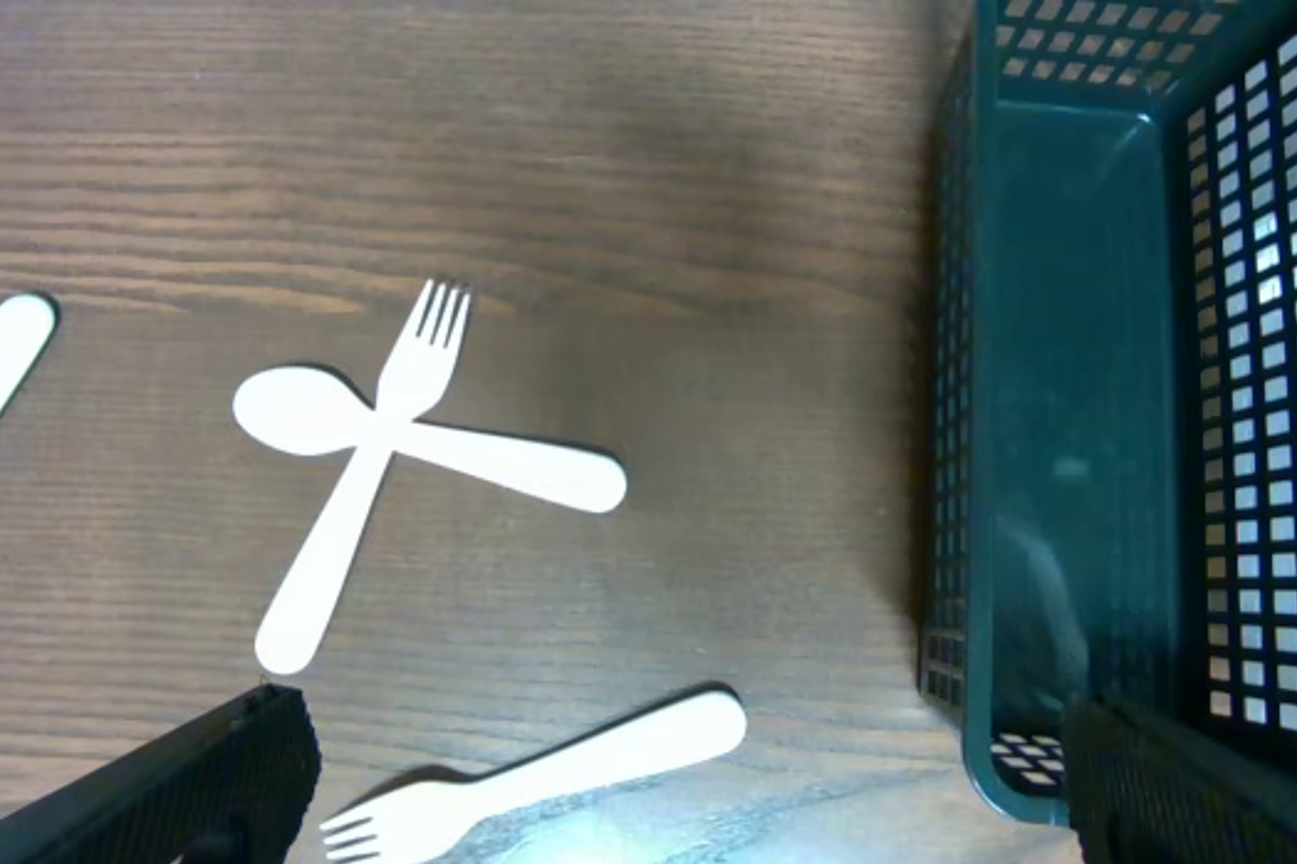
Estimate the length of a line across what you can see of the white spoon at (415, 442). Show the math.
Actual size ≈ 16.0 cm
Opposite edges: (238, 392), (619, 501)
Size in pixels = √((619 - 238)² + (501 - 392)²) = 396 px
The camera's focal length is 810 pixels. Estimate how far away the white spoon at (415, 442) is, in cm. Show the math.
Distance = focal length × actual size / size in pixels = 810 × 16.0 / 396 = 32.7 cm
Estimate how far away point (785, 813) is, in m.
0.299
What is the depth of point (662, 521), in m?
0.318
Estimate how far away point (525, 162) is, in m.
0.345
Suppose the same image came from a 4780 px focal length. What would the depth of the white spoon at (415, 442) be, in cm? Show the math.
Distance = focal length × actual size / size in pixels = 4780 × 16.0 / 396 = 193.1 cm
